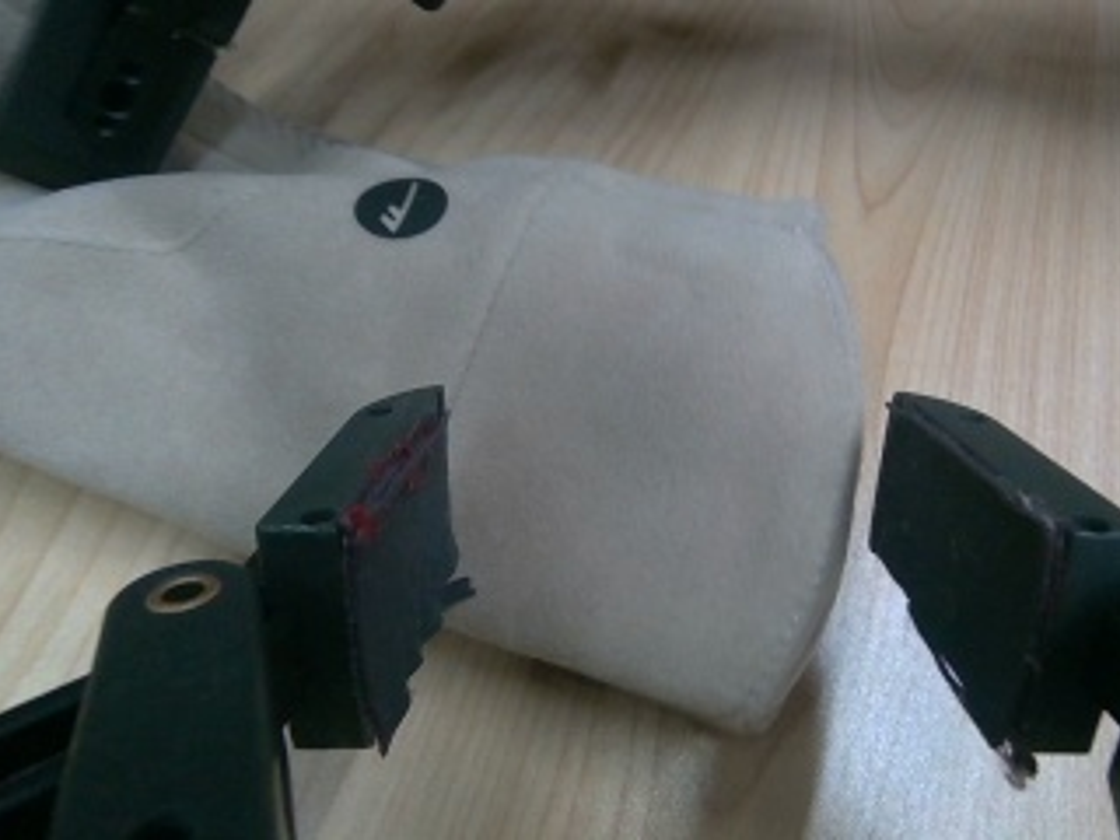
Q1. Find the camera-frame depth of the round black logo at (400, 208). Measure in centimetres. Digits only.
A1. 11.2

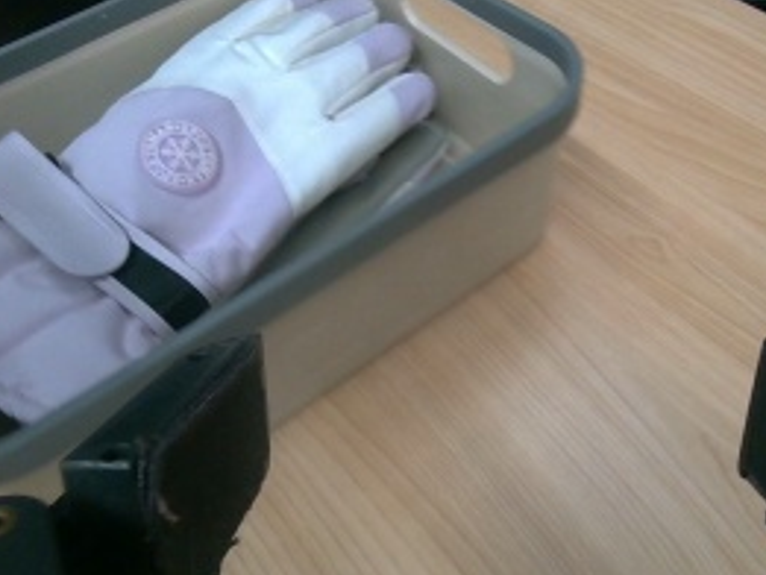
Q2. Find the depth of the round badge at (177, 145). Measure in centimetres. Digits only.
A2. 24.5

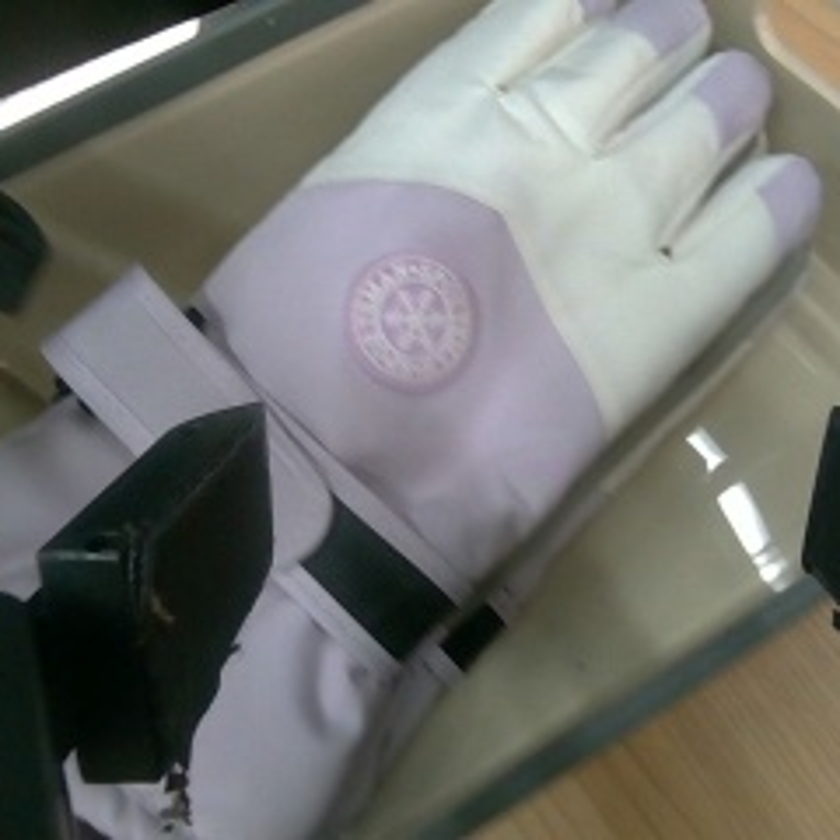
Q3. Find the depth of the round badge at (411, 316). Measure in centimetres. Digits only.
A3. 16.3

